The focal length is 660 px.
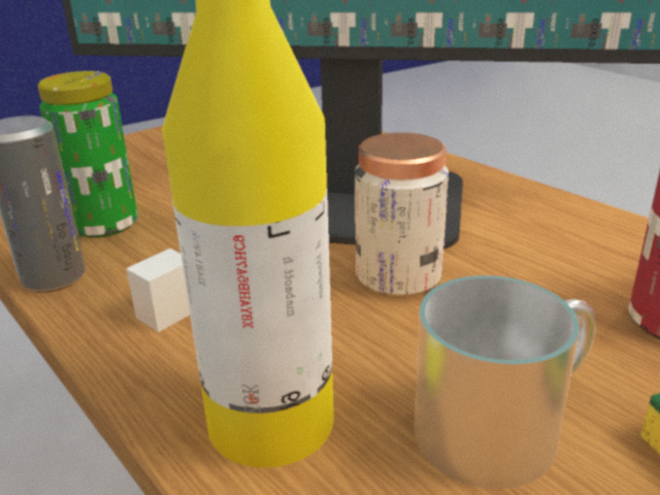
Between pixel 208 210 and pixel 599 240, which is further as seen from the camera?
pixel 599 240

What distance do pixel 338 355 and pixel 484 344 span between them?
0.338ft

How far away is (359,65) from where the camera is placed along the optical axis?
60.4cm

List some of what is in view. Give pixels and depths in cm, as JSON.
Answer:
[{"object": "jar", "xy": [400, 212], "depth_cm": 47.5}, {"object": "monitor", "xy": [398, 35], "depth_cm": 57.5}]

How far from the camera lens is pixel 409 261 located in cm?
49.4

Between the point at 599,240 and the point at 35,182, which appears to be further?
the point at 599,240

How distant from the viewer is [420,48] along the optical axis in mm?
577

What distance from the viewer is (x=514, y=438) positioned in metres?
0.33

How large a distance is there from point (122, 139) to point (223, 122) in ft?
1.17

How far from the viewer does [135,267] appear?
0.48m

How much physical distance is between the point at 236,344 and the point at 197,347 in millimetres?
33

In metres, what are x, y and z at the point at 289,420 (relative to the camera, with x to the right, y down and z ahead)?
(-0.022, 0.093, 0.352)

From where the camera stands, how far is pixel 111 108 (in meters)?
0.58

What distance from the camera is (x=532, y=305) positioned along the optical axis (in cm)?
37.3

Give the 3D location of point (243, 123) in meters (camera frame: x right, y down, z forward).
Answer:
(-0.036, -0.052, 0.276)

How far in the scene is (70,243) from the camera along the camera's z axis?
52.8cm

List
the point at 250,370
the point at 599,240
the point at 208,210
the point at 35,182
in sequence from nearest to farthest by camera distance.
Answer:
the point at 208,210 < the point at 250,370 < the point at 35,182 < the point at 599,240

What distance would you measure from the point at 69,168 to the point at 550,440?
45.1 cm
